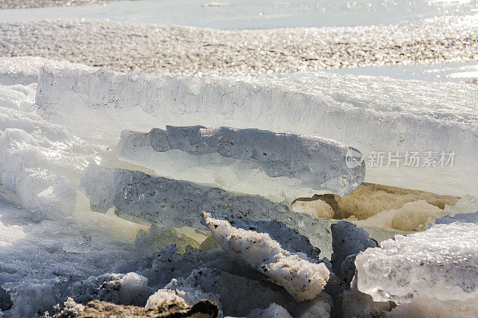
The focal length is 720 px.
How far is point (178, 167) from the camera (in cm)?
227.8
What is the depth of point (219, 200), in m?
2.252
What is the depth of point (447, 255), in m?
1.742
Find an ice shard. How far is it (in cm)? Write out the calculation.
Location: (187, 203)
Edges: (80, 183), (329, 229)
Span in pixels = √((329 − 80)² + (229 − 183)²) = 253 px
True span ≈ 80.0 cm
Depth = focal length × true span / span in pixels = 720 × 80.0 / 253 = 227.7 cm
